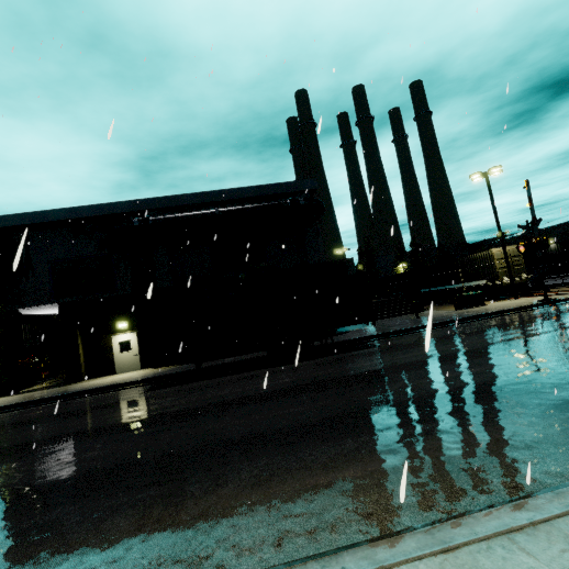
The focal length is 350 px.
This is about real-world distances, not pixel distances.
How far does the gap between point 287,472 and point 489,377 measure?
6200mm

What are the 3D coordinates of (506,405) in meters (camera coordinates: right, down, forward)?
(4.29, 2.34, 7.09)

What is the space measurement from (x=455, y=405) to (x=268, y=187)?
18793 mm

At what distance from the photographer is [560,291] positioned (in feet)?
87.2

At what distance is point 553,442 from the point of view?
5397 mm

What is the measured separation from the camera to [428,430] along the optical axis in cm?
652

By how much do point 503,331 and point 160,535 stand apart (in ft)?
51.4

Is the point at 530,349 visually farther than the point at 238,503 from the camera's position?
Yes

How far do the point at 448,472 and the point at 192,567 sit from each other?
3460 millimetres

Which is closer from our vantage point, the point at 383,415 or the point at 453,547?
the point at 453,547

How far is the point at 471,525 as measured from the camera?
3.46 meters

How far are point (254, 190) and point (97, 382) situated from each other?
1490 cm

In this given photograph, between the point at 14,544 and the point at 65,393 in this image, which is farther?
the point at 65,393

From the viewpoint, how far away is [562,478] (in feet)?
14.7

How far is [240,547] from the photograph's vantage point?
161 inches

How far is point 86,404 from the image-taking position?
14.6m

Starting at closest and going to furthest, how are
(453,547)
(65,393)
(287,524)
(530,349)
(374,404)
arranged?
1. (453,547)
2. (287,524)
3. (374,404)
4. (530,349)
5. (65,393)

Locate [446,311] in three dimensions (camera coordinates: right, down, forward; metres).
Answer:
(12.29, 2.00, 27.50)

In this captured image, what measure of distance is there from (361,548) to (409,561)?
42cm

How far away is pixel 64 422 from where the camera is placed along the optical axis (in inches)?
471

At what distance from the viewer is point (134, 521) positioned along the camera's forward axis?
16.3 ft

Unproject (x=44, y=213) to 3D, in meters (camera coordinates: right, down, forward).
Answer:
(-14.70, -4.35, 20.72)

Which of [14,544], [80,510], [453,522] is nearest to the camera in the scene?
[453,522]
